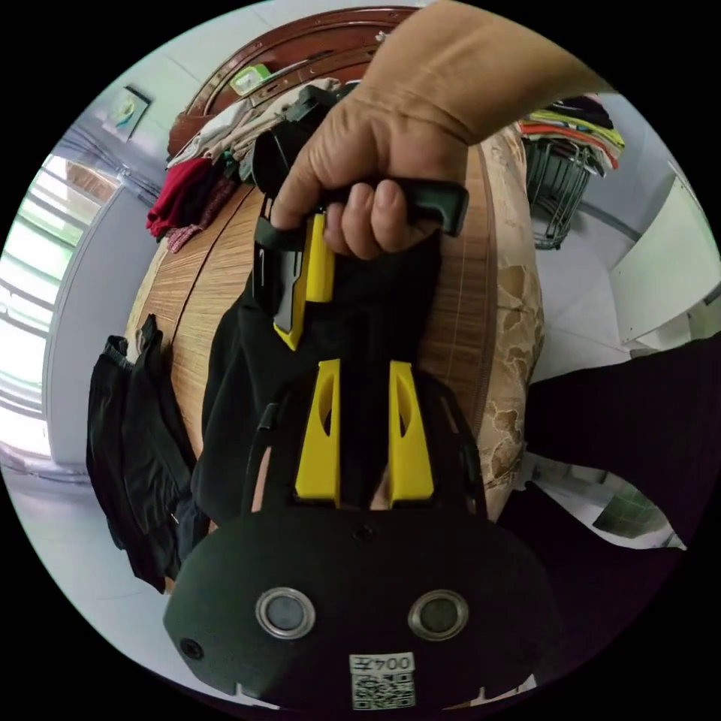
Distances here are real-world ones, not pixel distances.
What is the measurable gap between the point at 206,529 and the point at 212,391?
0.376 metres

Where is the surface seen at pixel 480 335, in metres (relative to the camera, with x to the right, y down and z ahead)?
(0.156, -0.043, 0.254)

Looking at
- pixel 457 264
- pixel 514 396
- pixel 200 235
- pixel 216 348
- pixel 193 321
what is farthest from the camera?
pixel 200 235

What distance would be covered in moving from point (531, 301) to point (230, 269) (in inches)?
26.07

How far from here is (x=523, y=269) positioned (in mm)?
250

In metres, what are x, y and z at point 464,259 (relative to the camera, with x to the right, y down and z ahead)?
(0.157, -0.166, 0.279)

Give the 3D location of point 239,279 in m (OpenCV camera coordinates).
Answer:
(-0.300, -0.217, 0.441)

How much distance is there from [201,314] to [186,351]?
0.113 meters

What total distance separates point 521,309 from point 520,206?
23.1 cm

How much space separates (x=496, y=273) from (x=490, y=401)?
0.188 m

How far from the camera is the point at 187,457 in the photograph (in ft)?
1.252

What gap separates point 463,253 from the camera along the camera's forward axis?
28.1 cm

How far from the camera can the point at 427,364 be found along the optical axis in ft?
0.885

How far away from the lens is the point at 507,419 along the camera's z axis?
226 mm

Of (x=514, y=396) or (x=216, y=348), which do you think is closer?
(x=514, y=396)

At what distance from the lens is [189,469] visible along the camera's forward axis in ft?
1.166

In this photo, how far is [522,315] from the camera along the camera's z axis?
0.242 meters

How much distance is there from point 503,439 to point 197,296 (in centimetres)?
79.8

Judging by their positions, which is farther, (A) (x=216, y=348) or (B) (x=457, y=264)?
(A) (x=216, y=348)

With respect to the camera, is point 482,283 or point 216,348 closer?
point 482,283

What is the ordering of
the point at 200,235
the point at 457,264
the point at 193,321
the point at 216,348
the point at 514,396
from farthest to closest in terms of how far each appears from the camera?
the point at 200,235, the point at 193,321, the point at 216,348, the point at 457,264, the point at 514,396

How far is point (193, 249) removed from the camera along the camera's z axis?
23.80 inches

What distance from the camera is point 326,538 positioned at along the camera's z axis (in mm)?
45
